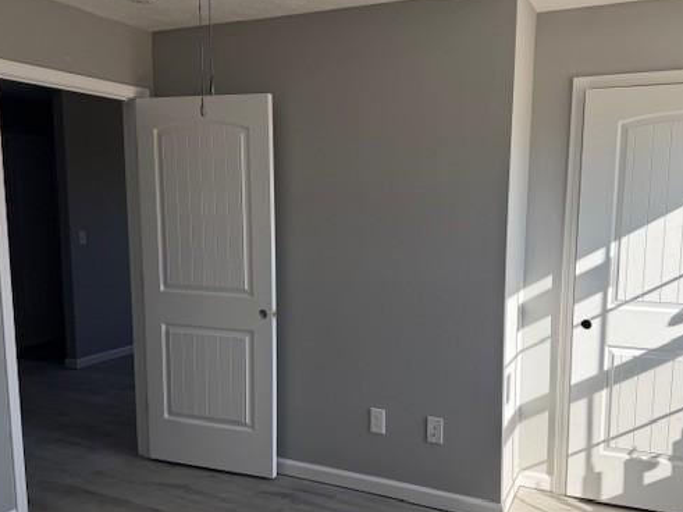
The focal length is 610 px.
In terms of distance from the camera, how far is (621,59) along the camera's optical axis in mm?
2714

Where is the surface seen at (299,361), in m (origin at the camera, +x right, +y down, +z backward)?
(-0.21, 0.55, -3.16)

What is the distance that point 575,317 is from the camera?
113 inches

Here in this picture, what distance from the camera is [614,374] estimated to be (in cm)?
282

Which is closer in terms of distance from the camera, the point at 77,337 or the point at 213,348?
the point at 213,348

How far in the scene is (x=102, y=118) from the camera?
543cm

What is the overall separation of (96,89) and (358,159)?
135 cm

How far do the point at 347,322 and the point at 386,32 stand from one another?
1.37 m

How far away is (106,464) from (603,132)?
122 inches

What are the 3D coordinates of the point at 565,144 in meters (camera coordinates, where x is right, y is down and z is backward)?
(1.06, -0.53, -2.85)

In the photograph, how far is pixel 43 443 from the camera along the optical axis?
12.2ft

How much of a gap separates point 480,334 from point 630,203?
917 mm

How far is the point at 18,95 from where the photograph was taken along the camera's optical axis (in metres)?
5.60

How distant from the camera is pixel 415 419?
2.88 meters

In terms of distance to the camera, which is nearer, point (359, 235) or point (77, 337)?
point (359, 235)

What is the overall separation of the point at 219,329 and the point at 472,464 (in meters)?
1.44

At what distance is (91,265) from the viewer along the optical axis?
539cm

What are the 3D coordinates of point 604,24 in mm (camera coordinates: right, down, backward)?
(1193, -1049, -2733)

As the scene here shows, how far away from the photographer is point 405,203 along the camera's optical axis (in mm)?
2827

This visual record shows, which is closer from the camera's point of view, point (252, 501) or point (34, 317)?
point (252, 501)

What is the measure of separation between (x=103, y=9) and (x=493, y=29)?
1847 millimetres
